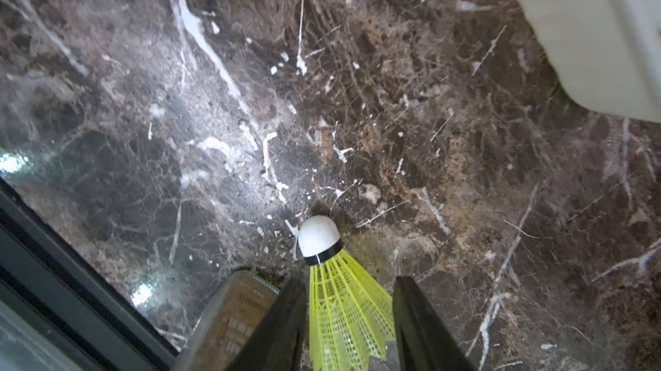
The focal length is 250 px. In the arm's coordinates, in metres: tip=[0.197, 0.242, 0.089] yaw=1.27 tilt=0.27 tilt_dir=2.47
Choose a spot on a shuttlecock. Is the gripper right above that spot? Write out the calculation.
Shuttlecock: pixel (352, 326)
Going straight down, the gripper lands at: (339, 201)
Error right in the picture ≈ 0.004 m
Error up in the picture ≈ -0.050 m
Picture right, in the arm's axes = (cos(yaw), sin(yaw)) = (cos(1.27), sin(1.27)) = (0.296, 0.955)
Picture up, in the arm's axes = (-sin(yaw), cos(yaw)) = (-0.955, 0.296)
Move = error right × picture right + error up × picture up = 0.004 × (0.296, 0.955) + (-0.050) × (-0.955, 0.296) = (0.049, -0.011) m
Target = tip + move = (0.197, 0.242) + (0.049, -0.011) = (0.246, 0.231) m
Distance to move = √(0.049² + (-0.011)²) = 0.050 m
Lined up (within 0.02 m)? 0.050 ≥ 0.02, so no
